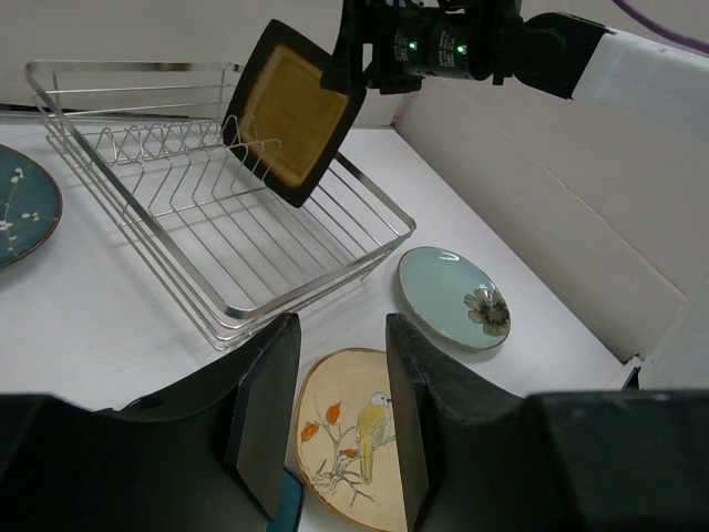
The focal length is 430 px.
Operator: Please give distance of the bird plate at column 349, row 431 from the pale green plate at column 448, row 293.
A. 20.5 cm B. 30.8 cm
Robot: B.
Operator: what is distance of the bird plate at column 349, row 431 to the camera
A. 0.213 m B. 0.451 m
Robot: B.
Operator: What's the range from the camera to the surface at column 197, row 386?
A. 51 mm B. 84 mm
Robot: B.
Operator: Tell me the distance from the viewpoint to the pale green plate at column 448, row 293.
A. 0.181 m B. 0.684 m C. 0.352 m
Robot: B.
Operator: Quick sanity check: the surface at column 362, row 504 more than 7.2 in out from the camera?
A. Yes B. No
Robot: A.
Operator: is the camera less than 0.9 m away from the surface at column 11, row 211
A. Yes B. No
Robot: A.
